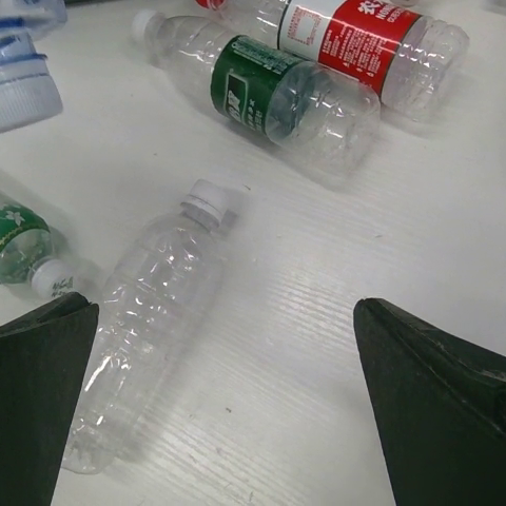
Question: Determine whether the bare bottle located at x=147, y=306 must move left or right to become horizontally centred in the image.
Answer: right

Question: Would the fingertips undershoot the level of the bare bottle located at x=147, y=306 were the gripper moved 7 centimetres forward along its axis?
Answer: yes

